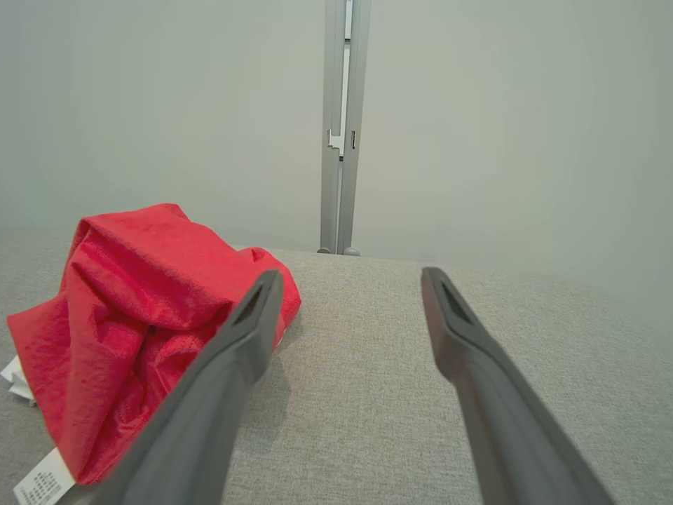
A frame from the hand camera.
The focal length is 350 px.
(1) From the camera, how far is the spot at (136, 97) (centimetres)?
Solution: 72.3 cm
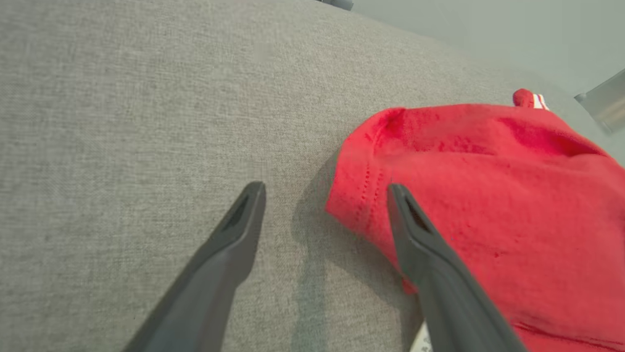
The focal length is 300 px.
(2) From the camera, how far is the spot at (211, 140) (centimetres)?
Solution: 15.1 cm
